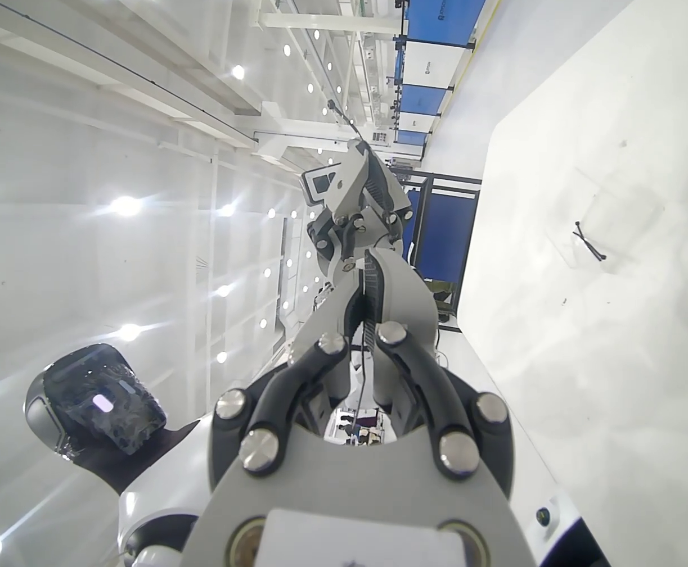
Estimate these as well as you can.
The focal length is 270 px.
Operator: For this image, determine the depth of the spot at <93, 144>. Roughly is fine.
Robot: 251 cm
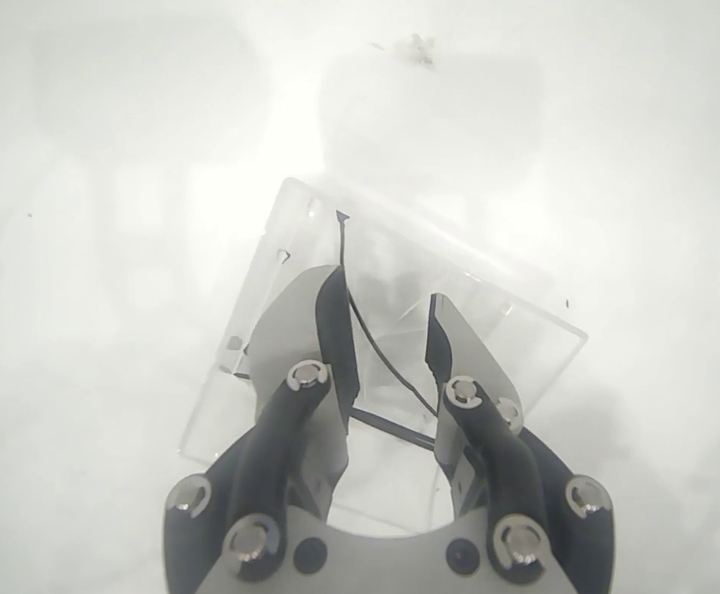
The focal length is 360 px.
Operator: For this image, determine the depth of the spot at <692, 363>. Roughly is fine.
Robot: 15 cm
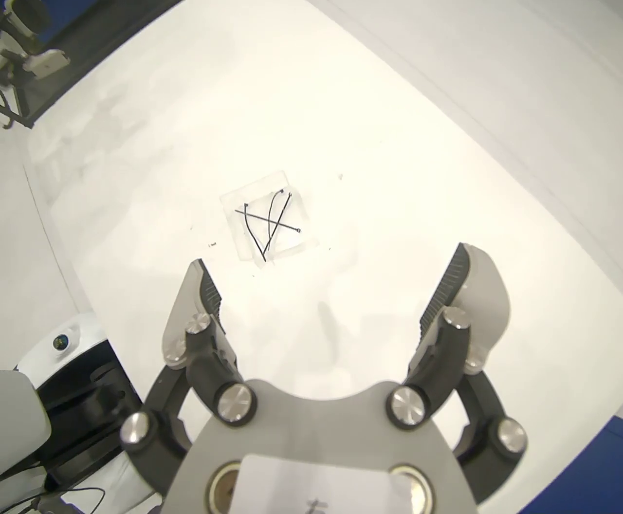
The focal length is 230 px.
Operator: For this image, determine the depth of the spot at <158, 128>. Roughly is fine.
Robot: 38 cm
